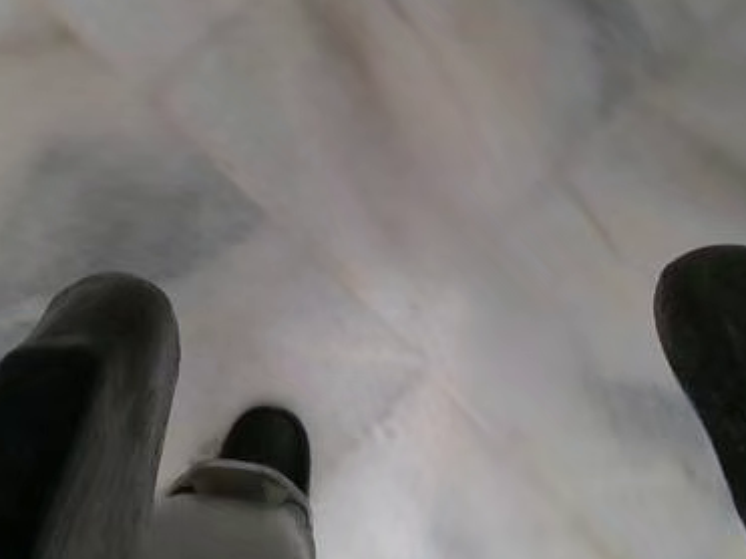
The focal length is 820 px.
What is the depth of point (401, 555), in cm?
64.5
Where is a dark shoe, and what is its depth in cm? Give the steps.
Location: (270, 437)
Edge pixels: (234, 424), (309, 458)
Span in the image = sqrt((309 - 234)^2 + (458 - 424)^2) = 82 px
True span ≈ 6.3 cm
Depth = focal length * true span / span in the image = 820 * 6.3 / 82 = 63.0 cm
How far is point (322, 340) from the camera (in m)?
0.65
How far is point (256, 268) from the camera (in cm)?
65.4
